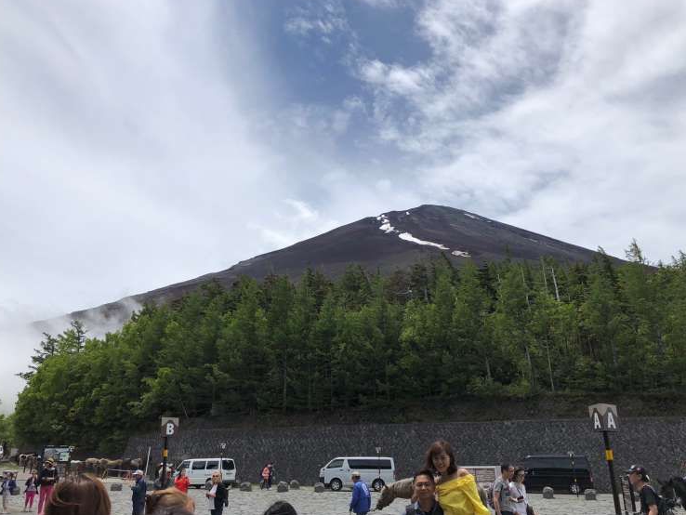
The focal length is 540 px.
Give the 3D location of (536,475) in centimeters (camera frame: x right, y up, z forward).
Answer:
(998, -1123, 2753)

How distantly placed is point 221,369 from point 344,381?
10992 millimetres

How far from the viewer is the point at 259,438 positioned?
40856 millimetres

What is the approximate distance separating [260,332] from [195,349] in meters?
7.26

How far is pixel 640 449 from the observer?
1205 inches

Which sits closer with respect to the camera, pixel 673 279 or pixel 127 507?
pixel 127 507

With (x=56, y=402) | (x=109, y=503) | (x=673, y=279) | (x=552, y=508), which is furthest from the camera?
(x=56, y=402)

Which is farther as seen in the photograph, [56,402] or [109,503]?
[56,402]

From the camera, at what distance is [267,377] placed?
46003 millimetres

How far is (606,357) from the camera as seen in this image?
1470 inches

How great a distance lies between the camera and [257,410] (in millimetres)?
45671

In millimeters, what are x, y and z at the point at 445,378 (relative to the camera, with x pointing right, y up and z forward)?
(7510, -8889, 39113)

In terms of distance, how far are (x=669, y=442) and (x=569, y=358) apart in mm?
10761

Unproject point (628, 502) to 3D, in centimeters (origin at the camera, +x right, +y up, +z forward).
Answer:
(911, -782, 1704)

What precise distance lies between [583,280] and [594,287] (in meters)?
25.9

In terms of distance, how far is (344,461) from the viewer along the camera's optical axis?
1237 inches

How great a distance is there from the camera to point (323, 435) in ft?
128

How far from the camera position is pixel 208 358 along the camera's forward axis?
47809 millimetres

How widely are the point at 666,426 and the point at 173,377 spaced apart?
3732 cm

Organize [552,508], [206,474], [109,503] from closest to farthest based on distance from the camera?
1. [109,503]
2. [552,508]
3. [206,474]

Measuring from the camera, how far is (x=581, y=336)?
1777 inches

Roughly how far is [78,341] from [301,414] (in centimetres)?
4218

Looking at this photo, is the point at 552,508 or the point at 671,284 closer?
the point at 552,508
